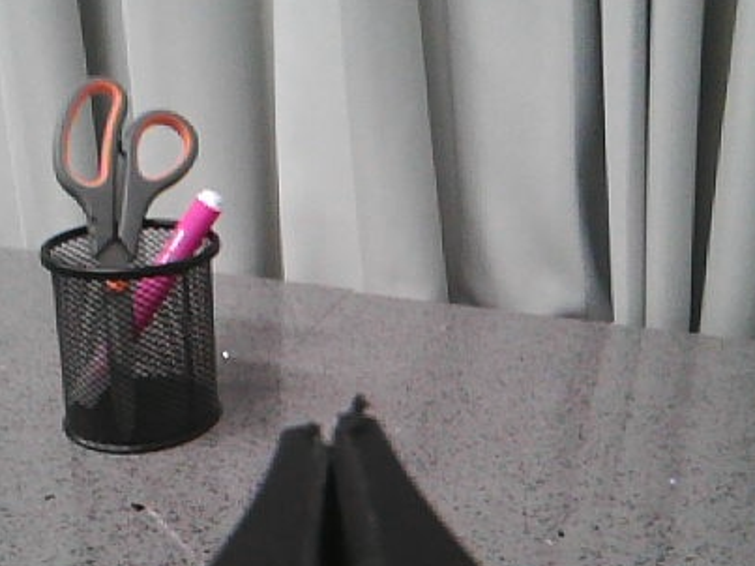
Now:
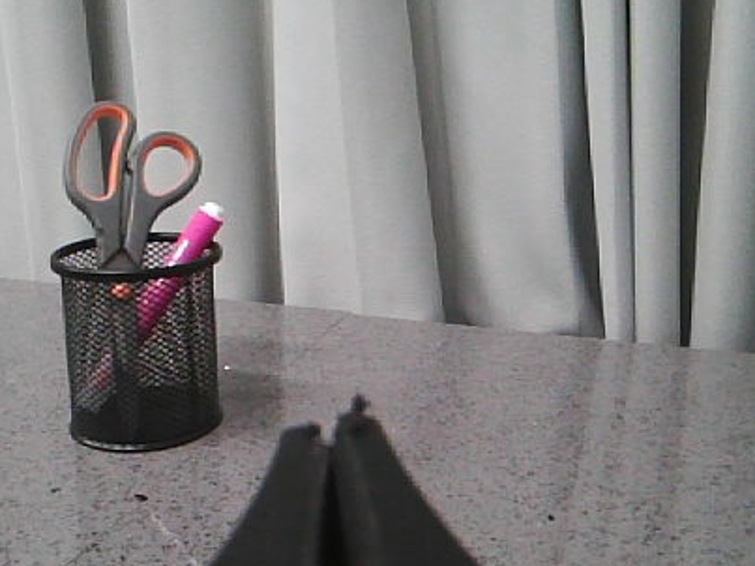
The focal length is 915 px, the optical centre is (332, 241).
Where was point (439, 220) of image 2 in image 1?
[444, 196]
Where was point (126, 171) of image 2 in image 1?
[119, 153]
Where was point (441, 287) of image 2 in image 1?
[445, 264]
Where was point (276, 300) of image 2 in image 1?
[275, 275]
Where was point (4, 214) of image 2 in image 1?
out of view
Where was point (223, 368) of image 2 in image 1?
[222, 357]
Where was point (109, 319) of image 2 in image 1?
[103, 312]
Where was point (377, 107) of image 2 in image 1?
[382, 80]
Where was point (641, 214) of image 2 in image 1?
[655, 196]
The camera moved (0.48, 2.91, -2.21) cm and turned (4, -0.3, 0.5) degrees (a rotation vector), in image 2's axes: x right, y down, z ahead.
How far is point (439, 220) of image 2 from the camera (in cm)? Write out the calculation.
Match in image 1: (444, 196)
Lens distortion: small
Without the rotation = (444, 196) rotated by (-4, 0.3, -0.5) degrees = (449, 259)
Shift in y = 259 - 220 = 39 px
Pixels from centre = 259 - 241 = 18 px
Depth = (focal length * move down - pixels from centre * move ahead) / shift = (915 * 2.91 - 18 * (-2.21)) / 39 = (2662.65 - (-39.78)) / 39 = 2702.43 / 39 = 69.3 cm
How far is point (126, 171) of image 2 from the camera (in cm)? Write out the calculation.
Match in image 1: (119, 153)
Lens distortion: small
Without the rotation = (119, 153) rotated by (-4, 0.3, -0.5) degrees = (124, 219)
Shift in y = 219 - 171 = 48 px
Pixels from centre = 219 - 241 = -22 px
Depth = (focal length * move down - pixels from centre * move ahead) / shift = (915 * 2.91 - (-22) * (-2.21)) / 48 = (2662.65 - 48.62) / 48 = 2614.03 / 48 = 54.5 cm
